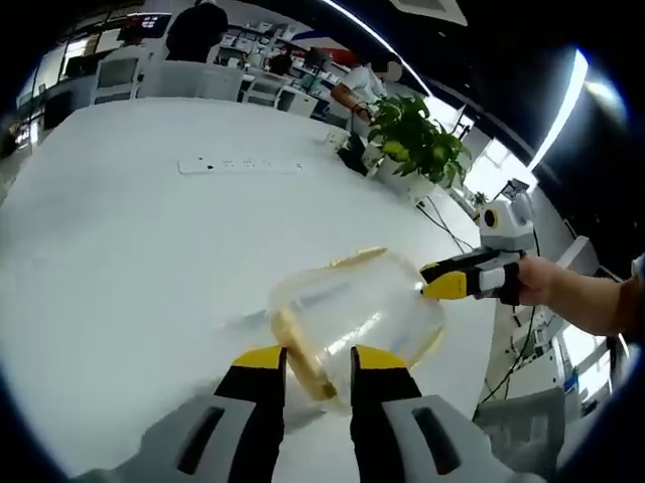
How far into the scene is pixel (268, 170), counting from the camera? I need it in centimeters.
38.7 centimeters
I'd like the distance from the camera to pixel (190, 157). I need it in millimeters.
307 millimeters
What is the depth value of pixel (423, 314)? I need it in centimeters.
18.9 centimeters
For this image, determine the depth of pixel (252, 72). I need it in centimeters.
231.1 centimeters
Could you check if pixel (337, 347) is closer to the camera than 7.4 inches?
yep
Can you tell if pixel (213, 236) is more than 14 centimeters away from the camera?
yep
